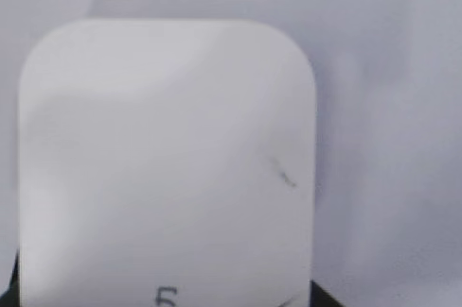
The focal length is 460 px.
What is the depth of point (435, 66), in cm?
13.6
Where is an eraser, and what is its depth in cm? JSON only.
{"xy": [165, 244], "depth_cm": 9.6}
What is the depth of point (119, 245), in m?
0.096
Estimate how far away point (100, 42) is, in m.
0.094
